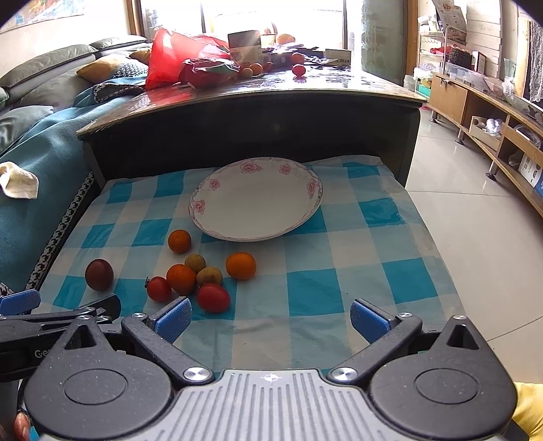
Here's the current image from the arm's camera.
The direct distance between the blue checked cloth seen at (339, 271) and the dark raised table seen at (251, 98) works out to 27.5 cm.
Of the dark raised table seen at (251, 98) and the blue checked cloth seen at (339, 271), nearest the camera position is the blue checked cloth.
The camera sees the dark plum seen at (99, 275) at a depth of 26.0 cm.
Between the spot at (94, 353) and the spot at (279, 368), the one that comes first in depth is the spot at (94, 353).
